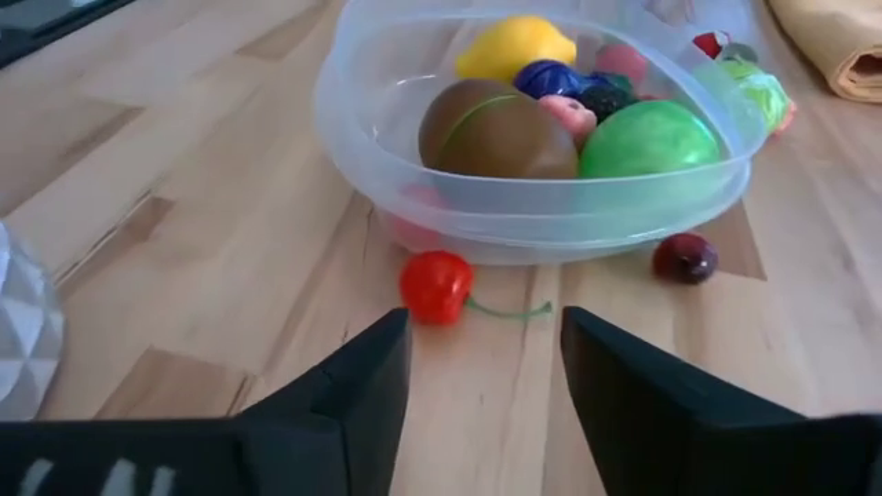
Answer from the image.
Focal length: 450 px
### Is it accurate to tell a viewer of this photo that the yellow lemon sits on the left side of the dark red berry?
yes

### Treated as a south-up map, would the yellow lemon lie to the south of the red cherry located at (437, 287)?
yes

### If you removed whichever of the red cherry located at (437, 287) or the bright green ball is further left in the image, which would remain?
the bright green ball

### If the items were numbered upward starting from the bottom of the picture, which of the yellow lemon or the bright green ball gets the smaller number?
the bright green ball

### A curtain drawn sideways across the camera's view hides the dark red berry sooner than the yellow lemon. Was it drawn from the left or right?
right

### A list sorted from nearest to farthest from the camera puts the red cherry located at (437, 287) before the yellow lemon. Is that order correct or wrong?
correct

